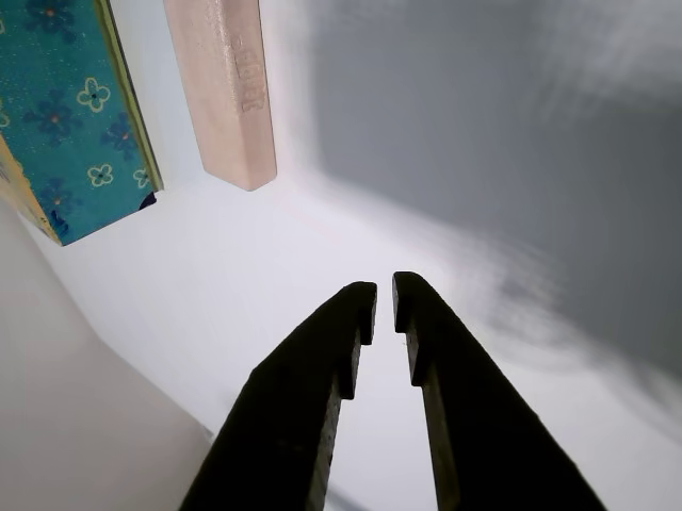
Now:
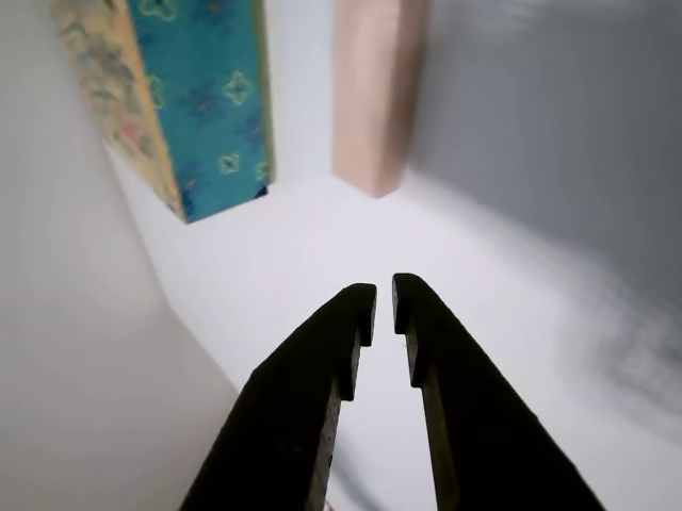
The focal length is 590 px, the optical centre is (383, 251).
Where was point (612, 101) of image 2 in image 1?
[436, 76]
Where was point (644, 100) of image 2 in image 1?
[469, 70]
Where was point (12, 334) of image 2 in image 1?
out of view
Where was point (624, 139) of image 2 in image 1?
[453, 112]
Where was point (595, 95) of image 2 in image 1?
[419, 71]
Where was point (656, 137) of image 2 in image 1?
[486, 106]
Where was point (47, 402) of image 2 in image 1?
out of view
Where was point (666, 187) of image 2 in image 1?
[501, 155]
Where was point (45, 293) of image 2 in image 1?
out of view
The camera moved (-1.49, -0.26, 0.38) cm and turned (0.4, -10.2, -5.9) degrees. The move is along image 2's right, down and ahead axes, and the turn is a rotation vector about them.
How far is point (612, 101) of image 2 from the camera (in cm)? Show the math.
Match in image 1: (436, 76)
Lens distortion: too large to triangulate
Depth ≈ 13.2 cm
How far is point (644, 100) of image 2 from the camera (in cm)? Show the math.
Match in image 1: (469, 70)
Lens distortion: too large to triangulate
Depth ≈ 12.5 cm
